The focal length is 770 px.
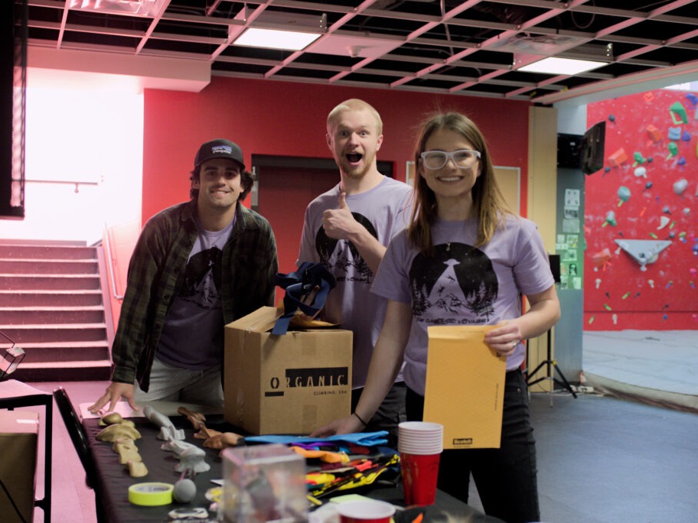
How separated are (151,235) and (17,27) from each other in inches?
42.2

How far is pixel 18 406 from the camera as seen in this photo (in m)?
2.38

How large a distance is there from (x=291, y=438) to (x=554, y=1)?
4399 mm

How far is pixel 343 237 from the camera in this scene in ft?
7.43

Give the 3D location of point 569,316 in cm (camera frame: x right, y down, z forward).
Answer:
(232, 59, 819)

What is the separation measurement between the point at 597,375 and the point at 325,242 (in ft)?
21.4

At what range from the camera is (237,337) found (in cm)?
208

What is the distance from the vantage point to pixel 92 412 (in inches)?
87.4

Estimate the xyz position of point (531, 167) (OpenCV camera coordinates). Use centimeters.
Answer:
(194, -101, 825)

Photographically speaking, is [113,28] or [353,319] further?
[113,28]

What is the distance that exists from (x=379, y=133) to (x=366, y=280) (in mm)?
485

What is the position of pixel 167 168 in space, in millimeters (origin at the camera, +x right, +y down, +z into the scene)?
(-1689, -868, 7152)

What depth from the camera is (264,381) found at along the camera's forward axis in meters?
1.91

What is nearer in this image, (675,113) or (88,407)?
(88,407)

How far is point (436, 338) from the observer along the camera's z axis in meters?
1.57

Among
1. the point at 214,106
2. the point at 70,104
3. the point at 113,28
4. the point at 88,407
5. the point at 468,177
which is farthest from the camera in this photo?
the point at 70,104

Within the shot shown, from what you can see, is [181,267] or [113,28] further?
[113,28]

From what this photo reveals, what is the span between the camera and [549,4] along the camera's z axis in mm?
5230

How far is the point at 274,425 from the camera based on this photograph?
1.92 metres

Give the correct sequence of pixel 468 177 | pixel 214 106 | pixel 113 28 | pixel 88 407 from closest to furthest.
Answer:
1. pixel 468 177
2. pixel 88 407
3. pixel 113 28
4. pixel 214 106

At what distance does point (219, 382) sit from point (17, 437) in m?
0.66

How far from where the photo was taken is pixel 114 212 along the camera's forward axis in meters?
9.60

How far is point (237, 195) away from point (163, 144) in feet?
15.9
